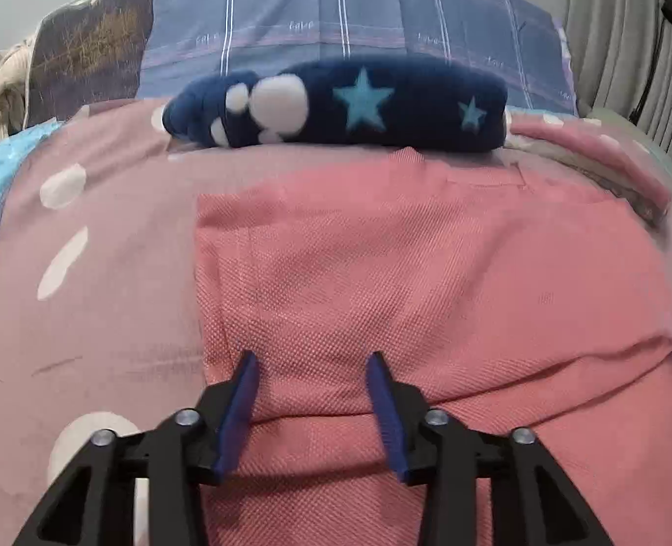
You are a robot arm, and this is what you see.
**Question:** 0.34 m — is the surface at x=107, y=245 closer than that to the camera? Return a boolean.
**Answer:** true

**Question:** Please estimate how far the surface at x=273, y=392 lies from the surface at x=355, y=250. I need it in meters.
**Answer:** approx. 0.084 m

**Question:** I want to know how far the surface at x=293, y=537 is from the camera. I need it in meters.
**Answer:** approx. 0.067 m

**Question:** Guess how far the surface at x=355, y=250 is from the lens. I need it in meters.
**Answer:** approx. 0.158 m

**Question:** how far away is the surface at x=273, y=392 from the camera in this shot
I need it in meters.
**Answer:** approx. 0.104 m

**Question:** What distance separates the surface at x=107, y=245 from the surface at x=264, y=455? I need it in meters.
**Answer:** approx. 0.174 m

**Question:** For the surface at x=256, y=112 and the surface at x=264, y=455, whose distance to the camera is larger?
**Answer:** the surface at x=256, y=112

